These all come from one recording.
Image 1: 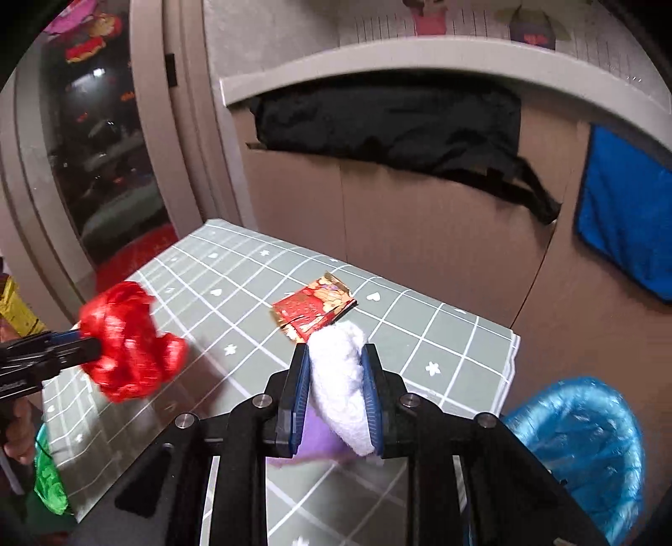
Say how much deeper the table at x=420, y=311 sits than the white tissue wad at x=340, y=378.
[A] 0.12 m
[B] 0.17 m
B

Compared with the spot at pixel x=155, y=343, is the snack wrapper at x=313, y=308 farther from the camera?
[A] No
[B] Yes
B

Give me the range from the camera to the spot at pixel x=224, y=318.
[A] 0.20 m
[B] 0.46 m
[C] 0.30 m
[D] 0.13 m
C

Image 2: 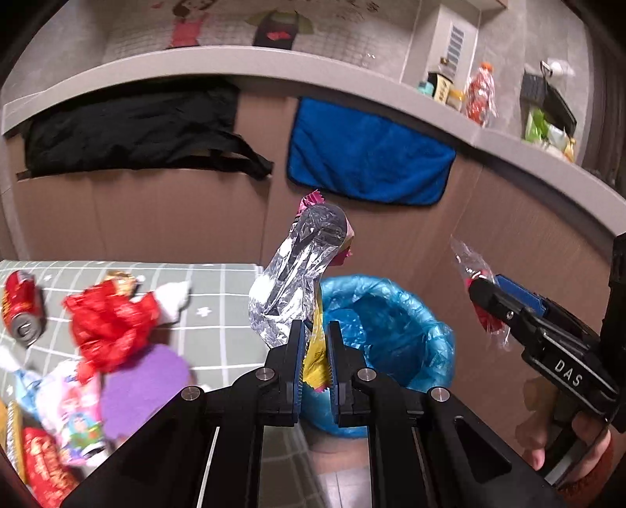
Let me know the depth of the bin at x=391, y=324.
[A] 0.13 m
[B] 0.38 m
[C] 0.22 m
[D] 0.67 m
B

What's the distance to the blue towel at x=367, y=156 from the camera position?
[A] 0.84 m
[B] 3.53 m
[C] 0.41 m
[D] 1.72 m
C

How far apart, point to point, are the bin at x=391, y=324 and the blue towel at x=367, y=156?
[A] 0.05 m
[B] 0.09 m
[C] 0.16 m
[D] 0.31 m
D

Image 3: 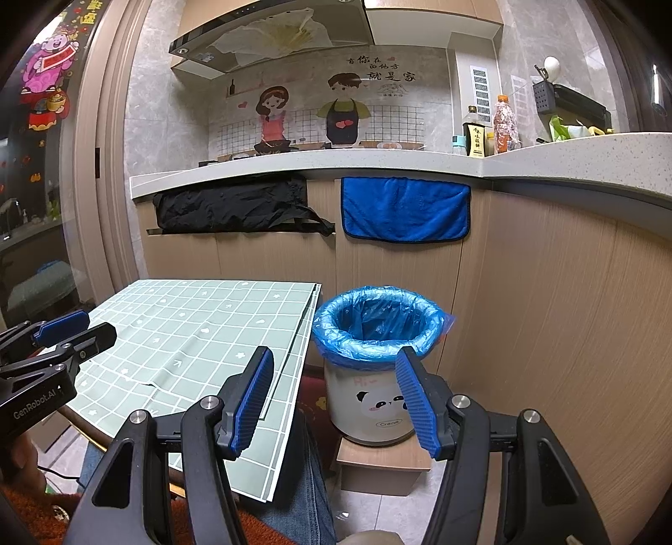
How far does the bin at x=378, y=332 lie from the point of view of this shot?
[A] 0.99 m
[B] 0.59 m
B

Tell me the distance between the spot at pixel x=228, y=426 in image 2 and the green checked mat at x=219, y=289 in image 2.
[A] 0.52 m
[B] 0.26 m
B

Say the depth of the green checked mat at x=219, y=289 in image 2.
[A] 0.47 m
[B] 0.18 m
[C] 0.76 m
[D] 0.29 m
D

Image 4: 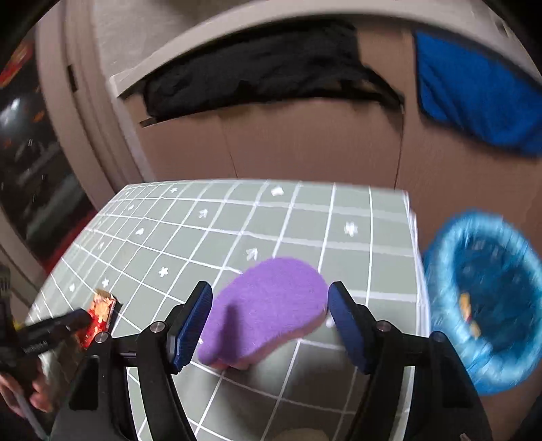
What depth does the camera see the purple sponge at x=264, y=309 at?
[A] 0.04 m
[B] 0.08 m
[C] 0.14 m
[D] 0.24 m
C

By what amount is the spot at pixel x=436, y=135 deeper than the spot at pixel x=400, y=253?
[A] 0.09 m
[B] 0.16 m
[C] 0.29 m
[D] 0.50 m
A

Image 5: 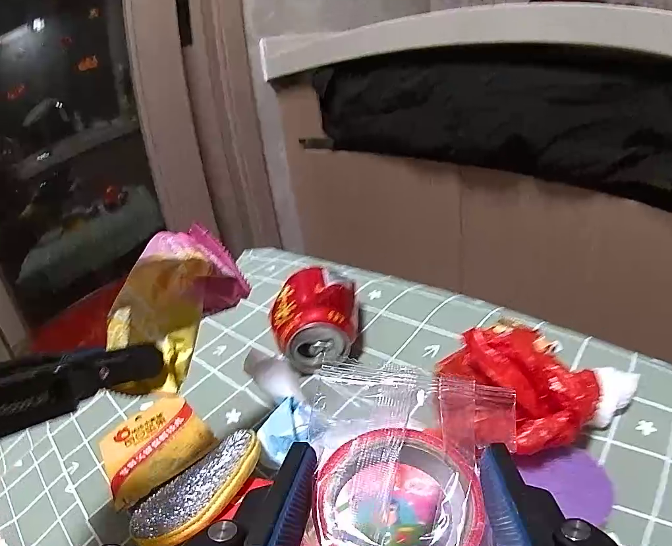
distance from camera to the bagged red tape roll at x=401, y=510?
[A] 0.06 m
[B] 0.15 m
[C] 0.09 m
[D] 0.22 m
C

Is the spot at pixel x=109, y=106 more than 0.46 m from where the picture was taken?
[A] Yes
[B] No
A

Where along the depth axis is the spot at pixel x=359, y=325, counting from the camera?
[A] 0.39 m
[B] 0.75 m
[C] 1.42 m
A

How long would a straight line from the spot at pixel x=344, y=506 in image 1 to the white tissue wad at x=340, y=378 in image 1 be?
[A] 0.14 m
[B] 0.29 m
A

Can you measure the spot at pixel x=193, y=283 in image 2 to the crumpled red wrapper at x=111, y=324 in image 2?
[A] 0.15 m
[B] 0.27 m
A

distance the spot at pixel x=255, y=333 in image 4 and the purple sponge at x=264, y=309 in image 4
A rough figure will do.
0.02 m

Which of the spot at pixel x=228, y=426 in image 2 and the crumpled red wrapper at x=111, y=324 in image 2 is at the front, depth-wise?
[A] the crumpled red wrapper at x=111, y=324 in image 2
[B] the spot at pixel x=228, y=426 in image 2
B

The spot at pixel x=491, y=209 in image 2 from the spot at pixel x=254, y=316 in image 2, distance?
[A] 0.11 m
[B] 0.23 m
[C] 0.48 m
C

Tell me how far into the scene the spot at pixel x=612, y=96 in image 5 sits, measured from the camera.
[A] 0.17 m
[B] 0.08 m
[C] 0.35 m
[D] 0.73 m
C

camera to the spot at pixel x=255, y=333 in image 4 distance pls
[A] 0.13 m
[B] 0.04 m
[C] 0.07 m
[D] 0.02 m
A

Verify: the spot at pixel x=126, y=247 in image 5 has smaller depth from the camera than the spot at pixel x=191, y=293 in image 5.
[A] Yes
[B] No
B

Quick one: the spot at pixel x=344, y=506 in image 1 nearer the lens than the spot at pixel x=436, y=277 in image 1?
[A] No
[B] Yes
B

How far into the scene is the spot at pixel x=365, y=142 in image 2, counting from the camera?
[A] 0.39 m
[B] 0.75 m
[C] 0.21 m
A

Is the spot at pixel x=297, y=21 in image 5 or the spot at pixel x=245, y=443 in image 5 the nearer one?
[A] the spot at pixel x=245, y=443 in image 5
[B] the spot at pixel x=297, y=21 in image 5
A

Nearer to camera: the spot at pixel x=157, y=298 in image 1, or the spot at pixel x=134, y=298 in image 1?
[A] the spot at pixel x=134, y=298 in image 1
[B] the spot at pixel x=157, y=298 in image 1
A

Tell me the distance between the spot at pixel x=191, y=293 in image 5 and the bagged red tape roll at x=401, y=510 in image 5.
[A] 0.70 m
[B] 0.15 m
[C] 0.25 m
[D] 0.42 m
B

